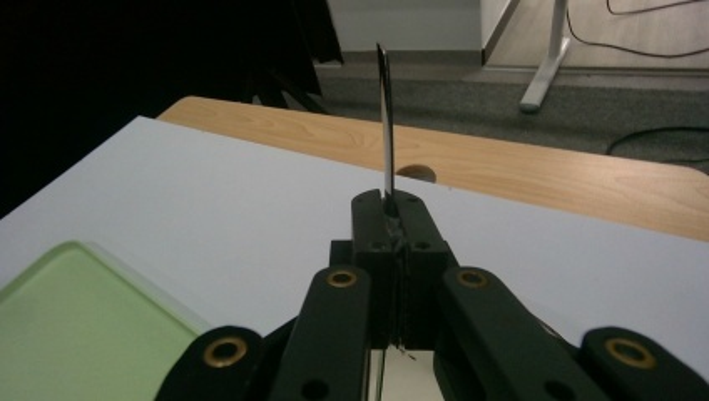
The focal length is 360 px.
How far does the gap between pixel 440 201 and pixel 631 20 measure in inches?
75.35

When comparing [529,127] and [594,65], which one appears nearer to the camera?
[529,127]

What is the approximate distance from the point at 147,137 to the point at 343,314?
64.2cm

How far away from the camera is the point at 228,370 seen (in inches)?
2.04

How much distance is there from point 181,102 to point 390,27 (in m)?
1.370

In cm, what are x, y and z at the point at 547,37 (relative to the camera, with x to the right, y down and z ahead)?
(91.2, -76.5, 169.8)

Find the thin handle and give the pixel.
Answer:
(385, 117)

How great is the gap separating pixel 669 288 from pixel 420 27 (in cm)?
172.0

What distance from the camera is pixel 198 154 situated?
517 mm

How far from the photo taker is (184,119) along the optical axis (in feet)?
2.159

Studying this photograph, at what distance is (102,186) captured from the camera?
528 millimetres

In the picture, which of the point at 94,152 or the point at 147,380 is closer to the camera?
the point at 147,380

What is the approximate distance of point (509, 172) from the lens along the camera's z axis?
0.370m

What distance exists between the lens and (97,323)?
1.158 feet

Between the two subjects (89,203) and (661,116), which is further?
(661,116)

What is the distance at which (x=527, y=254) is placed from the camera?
283 millimetres

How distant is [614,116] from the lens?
1.266m

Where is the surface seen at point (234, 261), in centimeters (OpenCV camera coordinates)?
(-11.8, 6.1, 36.1)
